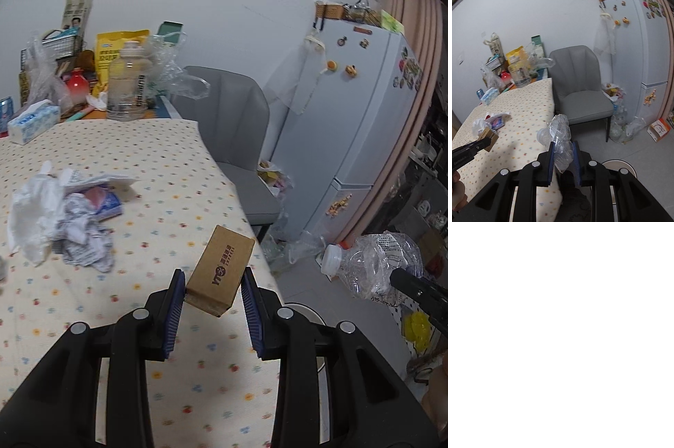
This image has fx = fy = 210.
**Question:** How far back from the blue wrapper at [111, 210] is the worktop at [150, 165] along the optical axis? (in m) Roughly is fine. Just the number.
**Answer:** 0.12

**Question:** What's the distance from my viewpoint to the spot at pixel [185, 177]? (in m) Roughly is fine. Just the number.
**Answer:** 0.34

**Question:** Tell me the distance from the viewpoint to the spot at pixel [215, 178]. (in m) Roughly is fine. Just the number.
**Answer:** 0.36

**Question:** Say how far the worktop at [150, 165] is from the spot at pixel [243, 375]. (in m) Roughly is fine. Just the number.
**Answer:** 0.34

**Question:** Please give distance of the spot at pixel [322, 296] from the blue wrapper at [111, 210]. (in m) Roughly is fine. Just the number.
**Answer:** 1.27

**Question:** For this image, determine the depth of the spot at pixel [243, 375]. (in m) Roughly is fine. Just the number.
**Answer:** 0.15

